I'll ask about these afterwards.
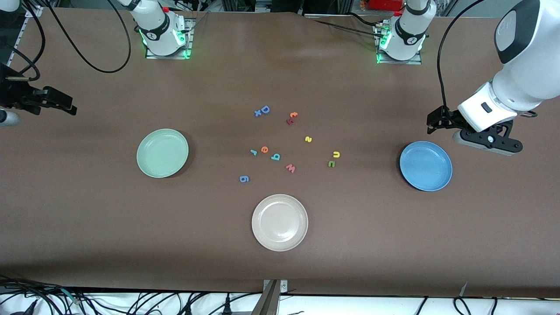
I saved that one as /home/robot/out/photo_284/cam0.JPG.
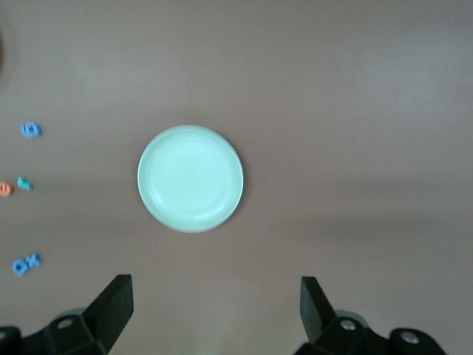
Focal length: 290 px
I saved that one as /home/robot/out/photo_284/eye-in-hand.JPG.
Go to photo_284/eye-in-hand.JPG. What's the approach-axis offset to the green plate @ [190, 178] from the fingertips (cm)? 39.4
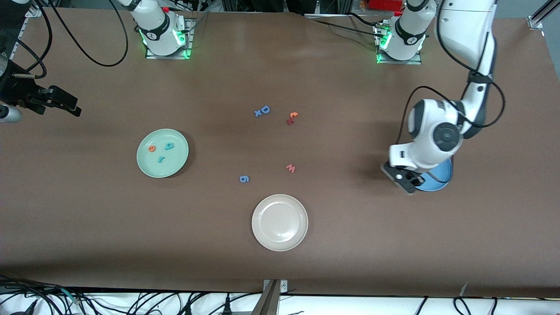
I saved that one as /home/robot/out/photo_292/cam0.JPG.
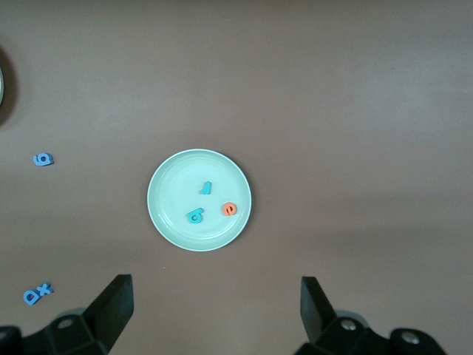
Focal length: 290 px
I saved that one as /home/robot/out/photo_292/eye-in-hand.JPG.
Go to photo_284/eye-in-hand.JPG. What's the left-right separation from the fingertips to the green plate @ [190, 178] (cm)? left 7.8
